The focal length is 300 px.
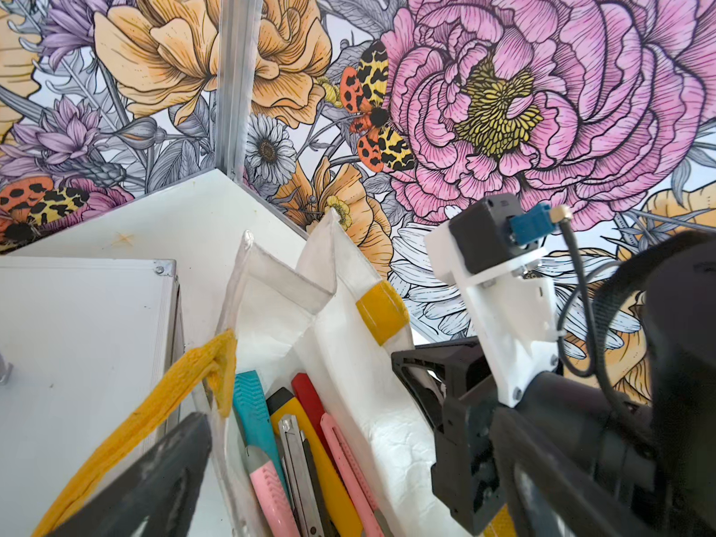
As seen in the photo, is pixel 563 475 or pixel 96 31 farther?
pixel 96 31

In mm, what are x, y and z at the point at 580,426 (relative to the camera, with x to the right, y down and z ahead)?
(99, 65, 137)

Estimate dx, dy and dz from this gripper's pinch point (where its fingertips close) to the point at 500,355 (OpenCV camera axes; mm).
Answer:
(72, -7, 57)

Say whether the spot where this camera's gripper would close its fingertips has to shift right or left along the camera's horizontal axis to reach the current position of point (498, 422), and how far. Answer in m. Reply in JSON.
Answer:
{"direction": "right", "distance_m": 0.045}

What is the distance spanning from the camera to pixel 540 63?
32.5 centimetres

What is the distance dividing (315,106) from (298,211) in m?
0.197

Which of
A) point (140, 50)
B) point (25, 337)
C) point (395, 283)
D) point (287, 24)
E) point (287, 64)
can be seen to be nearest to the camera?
point (25, 337)

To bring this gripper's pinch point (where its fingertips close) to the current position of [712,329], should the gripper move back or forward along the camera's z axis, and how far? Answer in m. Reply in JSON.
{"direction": "back", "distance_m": 0.024}

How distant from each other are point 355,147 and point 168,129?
29.6 cm

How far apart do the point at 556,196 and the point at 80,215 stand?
65.6 centimetres

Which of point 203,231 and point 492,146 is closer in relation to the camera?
point 492,146

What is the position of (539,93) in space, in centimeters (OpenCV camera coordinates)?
(20.5, -18.6, 33.9)

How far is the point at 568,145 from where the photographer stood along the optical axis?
0.352 metres

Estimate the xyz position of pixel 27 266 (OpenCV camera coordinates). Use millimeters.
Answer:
(-226, -2, 202)

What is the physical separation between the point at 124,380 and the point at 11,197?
32.8 cm

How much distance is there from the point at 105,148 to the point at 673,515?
58.9 centimetres

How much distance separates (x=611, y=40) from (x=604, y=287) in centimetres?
30.7

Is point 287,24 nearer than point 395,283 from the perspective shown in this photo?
Yes

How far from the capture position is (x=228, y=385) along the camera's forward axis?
15.9 centimetres

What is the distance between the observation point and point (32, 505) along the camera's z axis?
5.86 inches

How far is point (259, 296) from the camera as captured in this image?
22.2cm

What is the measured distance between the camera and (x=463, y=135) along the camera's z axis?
1.297ft

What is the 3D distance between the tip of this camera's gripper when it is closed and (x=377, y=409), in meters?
0.167

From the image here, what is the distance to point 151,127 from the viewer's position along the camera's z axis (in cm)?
44.1

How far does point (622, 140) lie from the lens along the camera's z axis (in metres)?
0.328

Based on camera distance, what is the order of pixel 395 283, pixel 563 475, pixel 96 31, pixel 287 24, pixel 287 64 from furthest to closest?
1. pixel 395 283
2. pixel 287 64
3. pixel 287 24
4. pixel 96 31
5. pixel 563 475

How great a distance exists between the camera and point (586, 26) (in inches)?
11.63
